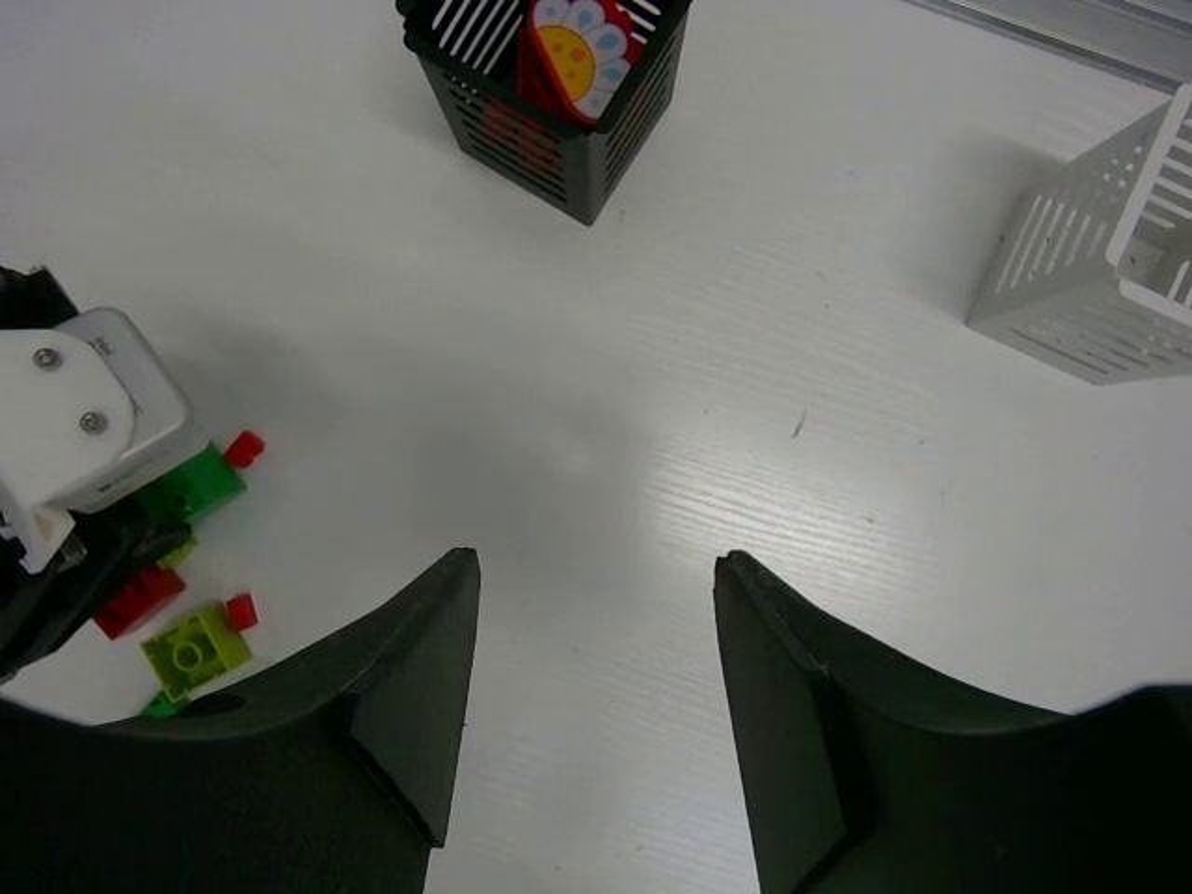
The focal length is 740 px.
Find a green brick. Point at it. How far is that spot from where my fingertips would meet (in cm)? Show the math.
Where the fingertips would meet: at (595, 562), depth ≈ 14.9 cm
Green brick: at (200, 647), depth ≈ 33.6 cm
Forward = object depth − fingertip depth = 33.6 − 14.9 = 18.7 cm
Right of the fingertips ≈ -18.6 cm
Down from the fingertips ≈ 6.7 cm
Straight-line distance = √(forward² + right² + down²) = √(18.7² + (-18.6)² + 6.7²) = 27.2 cm
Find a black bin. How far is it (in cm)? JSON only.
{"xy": [466, 41], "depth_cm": 29.0}
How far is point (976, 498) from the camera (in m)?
0.358
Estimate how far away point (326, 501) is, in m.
0.355
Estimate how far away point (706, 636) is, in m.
0.358
